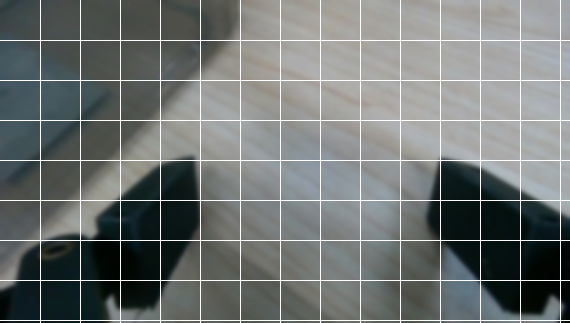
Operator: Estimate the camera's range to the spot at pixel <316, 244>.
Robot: About 9.7 centimeters from the camera.
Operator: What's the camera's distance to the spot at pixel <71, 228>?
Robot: Roughly 10.0 centimeters.
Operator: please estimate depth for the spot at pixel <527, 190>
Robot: It's about 10.6 centimeters away.
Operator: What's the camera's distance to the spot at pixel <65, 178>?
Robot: I'd estimate 10.8 centimeters.
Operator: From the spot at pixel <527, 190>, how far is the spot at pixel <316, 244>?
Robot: Straight line: 8.0 centimeters.
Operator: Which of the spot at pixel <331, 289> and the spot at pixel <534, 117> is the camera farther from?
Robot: My answer is the spot at pixel <534, 117>.
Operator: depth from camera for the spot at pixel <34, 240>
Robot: Looks like 9.8 centimeters.
